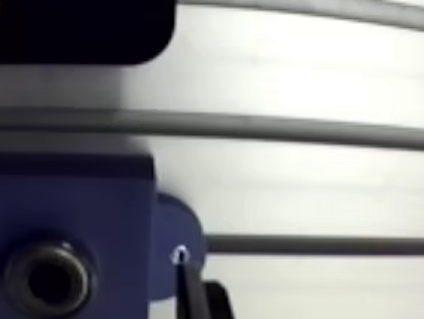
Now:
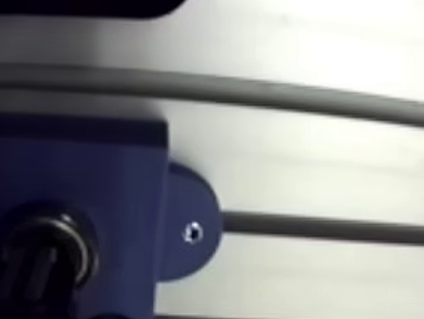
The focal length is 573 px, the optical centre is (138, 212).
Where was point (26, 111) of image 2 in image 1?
[25, 150]
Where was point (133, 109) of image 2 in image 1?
[122, 146]
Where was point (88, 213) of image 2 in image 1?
[85, 242]
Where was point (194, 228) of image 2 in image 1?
[181, 251]
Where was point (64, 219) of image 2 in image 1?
[66, 248]
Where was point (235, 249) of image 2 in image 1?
[219, 268]
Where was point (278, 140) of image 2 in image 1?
[256, 168]
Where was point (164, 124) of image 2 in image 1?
[151, 158]
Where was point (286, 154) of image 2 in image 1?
[263, 180]
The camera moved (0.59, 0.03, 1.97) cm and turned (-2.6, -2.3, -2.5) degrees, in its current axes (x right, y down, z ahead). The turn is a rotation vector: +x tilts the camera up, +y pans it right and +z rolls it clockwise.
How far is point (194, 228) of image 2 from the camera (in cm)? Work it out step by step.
Match in image 1: (181, 251)
Lens distortion: small
With the camera's turn undone = (181, 251) rotated by (2.6, 2.3, 2.5) degrees = (203, 227)
Disparity in x = 203 − 194 = 9 px, too small to triangulate
Estimated depth ≈ 20.6 cm
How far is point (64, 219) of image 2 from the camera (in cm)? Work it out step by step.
Match in image 1: (66, 248)
Lens distortion: small
With the camera's turn undone = (66, 248) rotated by (2.6, 2.3, 2.5) degrees = (88, 219)
Disparity in x = 88 − 64 = 24 px
Pixels from centre = 88 − 138 = -50 px
Depth = (focal length × move right − pixels from centre × move ahead) / disparity = (573 × 0.59 − (-50) × 1.97) / 24 = (338.07 − (-98.5)) / 24 = 436.57 / 24 = 18.2 cm
